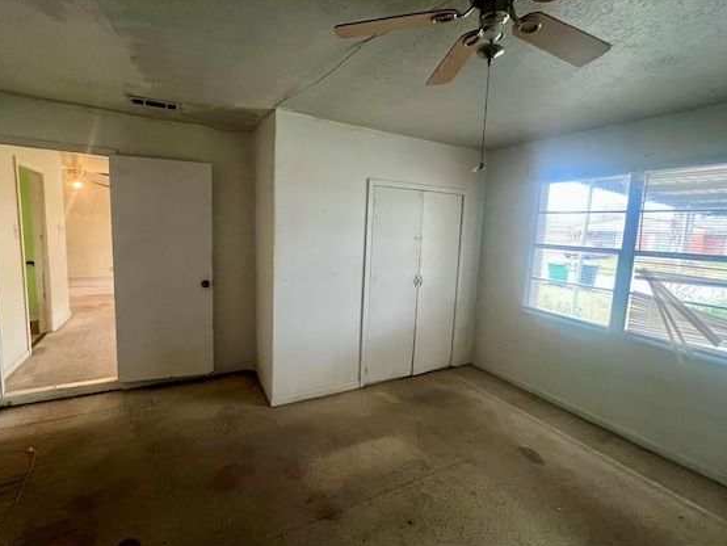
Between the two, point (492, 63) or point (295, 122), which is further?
point (295, 122)

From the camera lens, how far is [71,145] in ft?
8.40

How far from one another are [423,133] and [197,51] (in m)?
1.99

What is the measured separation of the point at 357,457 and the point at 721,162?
3067 millimetres

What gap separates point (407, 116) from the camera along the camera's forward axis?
2654 mm

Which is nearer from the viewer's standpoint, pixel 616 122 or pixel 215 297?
pixel 616 122

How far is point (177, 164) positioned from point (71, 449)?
226cm

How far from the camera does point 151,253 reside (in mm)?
2903

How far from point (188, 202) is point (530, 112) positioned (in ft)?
9.56

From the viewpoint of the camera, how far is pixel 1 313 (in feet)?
9.48

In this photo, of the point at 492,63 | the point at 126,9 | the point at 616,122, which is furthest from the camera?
the point at 616,122

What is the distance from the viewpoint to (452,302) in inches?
149

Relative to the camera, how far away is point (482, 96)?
88.3 inches

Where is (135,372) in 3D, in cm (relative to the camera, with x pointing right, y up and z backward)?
(-204, -88, -295)

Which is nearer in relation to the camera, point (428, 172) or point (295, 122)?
point (295, 122)

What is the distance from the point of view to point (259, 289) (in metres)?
3.26

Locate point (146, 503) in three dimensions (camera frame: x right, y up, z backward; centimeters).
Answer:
(-119, -125, -181)

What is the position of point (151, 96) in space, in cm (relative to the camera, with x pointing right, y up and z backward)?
(-154, 128, -236)

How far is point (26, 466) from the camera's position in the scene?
200 cm

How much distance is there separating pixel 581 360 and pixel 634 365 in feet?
1.22

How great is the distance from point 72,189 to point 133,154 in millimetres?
5868

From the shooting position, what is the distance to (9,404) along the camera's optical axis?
2596 millimetres

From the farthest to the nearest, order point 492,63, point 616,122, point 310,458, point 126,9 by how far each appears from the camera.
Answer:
point 616,122 → point 310,458 → point 492,63 → point 126,9
